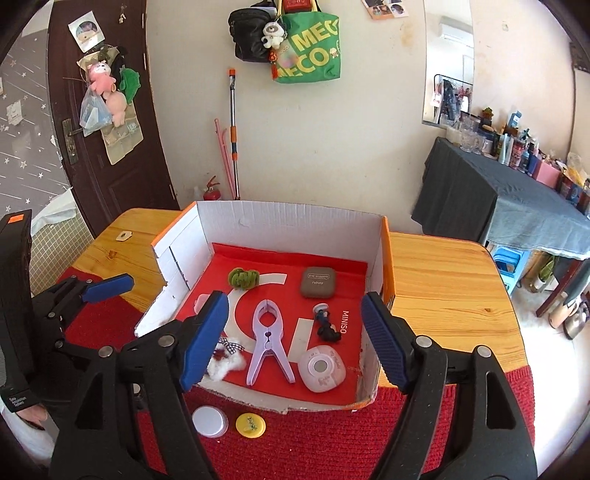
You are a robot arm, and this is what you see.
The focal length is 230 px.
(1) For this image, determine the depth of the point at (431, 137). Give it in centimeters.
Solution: 94.8 centimeters
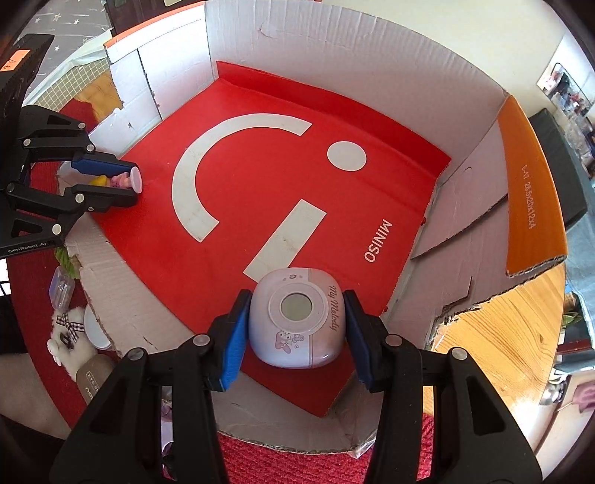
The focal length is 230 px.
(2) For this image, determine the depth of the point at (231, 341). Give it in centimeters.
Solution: 7.6 centimeters
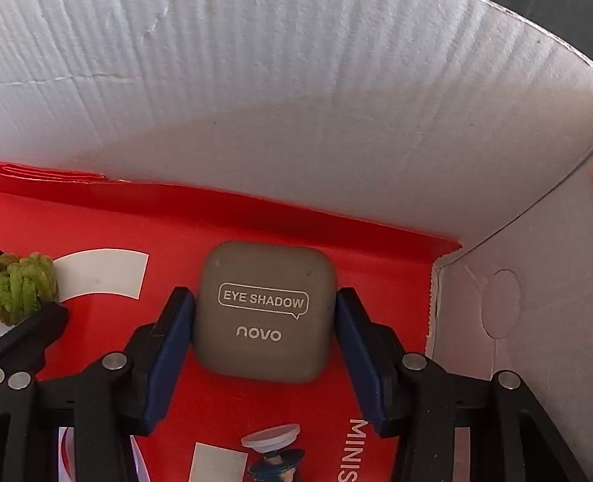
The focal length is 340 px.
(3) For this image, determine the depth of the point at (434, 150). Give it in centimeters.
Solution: 7.4 centimeters
